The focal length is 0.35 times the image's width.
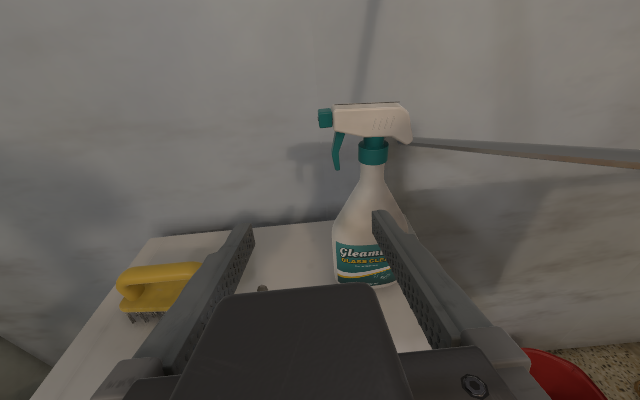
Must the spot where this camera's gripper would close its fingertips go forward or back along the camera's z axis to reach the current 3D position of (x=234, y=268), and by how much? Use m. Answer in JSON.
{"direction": "back", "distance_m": 0.041}

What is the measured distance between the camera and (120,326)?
0.359m

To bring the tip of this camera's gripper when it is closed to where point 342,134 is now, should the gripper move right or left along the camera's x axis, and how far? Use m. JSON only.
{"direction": "right", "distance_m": 0.028}

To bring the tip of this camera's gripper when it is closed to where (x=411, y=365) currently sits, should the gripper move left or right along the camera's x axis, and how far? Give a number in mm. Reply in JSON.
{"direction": "right", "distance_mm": 25}

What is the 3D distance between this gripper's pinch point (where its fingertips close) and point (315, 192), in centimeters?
35.0

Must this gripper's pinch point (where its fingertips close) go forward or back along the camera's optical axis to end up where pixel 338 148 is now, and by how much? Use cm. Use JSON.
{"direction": "forward", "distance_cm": 9.4}

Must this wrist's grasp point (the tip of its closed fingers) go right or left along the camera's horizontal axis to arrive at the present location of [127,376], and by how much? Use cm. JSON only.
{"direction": "left", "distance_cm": 4.6}

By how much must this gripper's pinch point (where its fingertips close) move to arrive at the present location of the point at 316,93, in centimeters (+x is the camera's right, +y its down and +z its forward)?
(-0.1, -19.5, 23.6)

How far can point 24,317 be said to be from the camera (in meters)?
0.710

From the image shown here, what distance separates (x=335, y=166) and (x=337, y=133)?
0.038 metres

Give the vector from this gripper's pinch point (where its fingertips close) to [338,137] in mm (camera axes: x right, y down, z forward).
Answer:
(24, -84, 87)

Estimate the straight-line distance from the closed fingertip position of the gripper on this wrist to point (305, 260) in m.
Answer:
0.281

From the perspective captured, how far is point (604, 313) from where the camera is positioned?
87.5 cm

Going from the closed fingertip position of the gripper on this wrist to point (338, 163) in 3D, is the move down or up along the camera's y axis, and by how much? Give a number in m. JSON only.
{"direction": "up", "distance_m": 0.060}

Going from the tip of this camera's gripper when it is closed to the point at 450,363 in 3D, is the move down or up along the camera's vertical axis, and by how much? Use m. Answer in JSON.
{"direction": "down", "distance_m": 0.017}

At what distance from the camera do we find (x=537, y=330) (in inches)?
36.30

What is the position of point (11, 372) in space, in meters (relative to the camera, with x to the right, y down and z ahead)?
(-0.980, 0.548, 0.775)

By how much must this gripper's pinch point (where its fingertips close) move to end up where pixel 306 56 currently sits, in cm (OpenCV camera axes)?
(-1.6, -23.8, 20.6)
